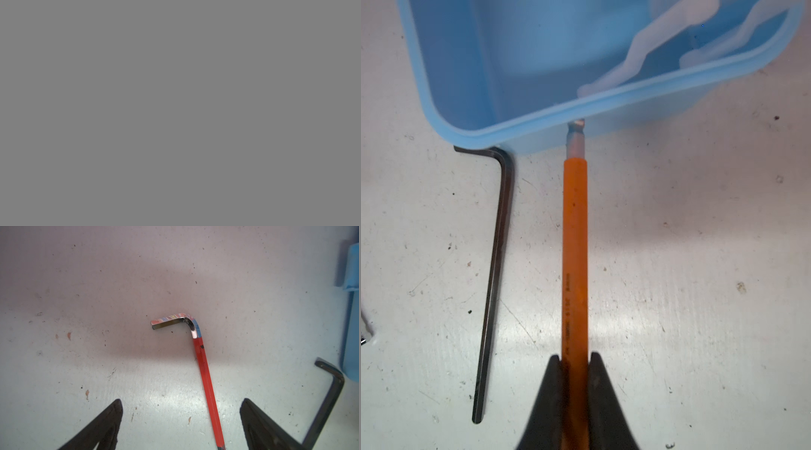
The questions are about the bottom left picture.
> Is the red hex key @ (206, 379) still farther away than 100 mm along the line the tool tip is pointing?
No
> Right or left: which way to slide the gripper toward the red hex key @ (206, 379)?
Confirmed: right.
